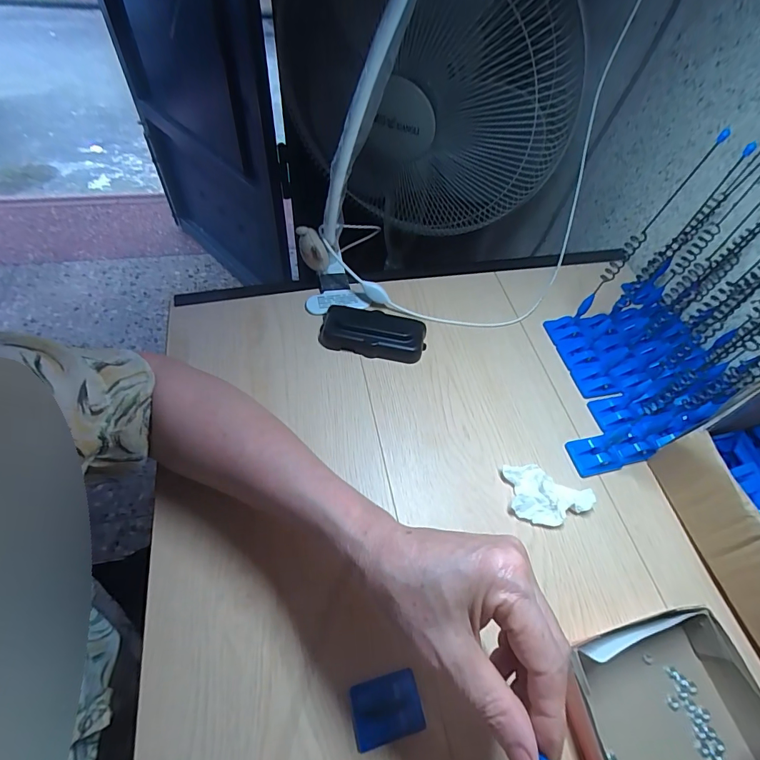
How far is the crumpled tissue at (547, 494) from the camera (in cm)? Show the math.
Endpoints: (499, 469), (590, 510)
Physical size: about 8.7 cm
Size in the image = sqrt((590 - 499)^2 + (510 - 469)^2) = 100 px
Focal length: about 420 px
Depth = focal length * physical size / size in the image = 420 * 8.7 / 100 = 36.5 cm
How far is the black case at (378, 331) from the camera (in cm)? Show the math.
Endpoints: (320, 326), (425, 344)
Physical size: about 11.3 cm
Size in the image = sqrt((425 - 320)^2 + (344 - 326)^2) = 107 px
Depth = focal length * physical size / size in the image = 420 * 11.3 / 107 = 44.4 cm
